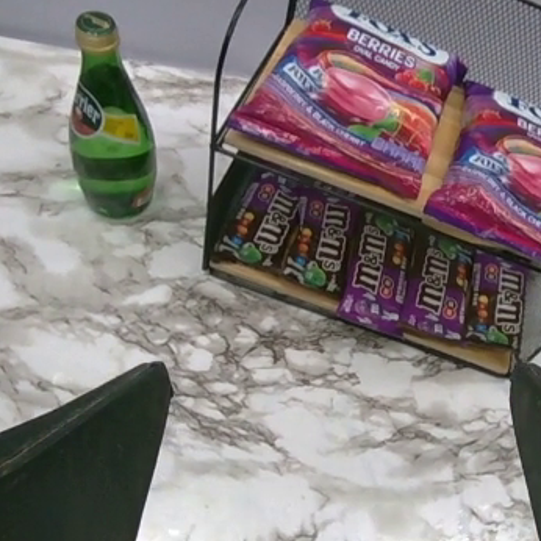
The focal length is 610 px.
Input: What is the depth gap between the gripper fingertips and the packet at (351, 99), along the approach direction only (millimetres)? Roughly is fine. Reply in plain English.
Output: Moving straight along its axis, the tool tip reaches the level of the packet at (351, 99) after 303 millimetres.
